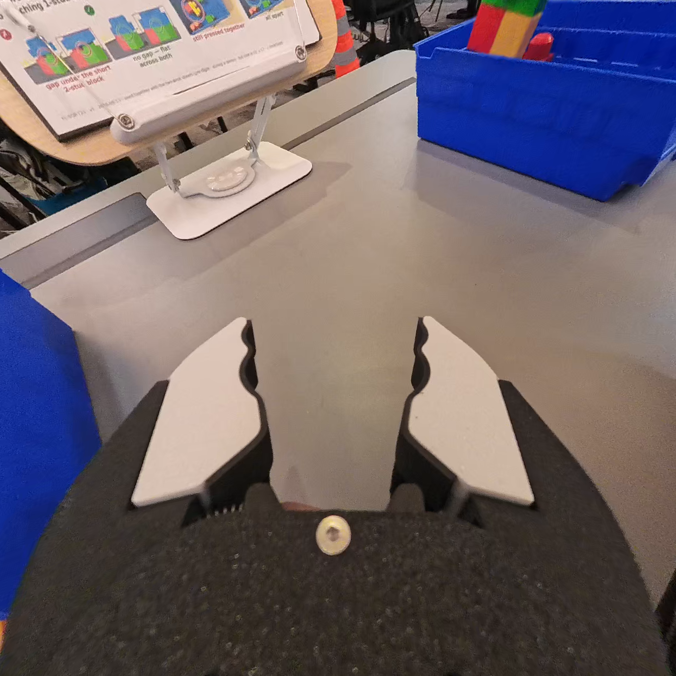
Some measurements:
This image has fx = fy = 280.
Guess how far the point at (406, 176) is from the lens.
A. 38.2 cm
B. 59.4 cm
A
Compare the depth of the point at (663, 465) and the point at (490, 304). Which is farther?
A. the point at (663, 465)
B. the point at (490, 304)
B
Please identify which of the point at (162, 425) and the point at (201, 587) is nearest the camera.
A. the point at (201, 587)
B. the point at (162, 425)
A
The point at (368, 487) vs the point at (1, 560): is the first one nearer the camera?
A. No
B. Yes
A
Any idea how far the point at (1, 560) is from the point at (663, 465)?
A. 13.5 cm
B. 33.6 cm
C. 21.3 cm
B
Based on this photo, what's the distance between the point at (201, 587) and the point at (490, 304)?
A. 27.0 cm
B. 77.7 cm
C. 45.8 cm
A
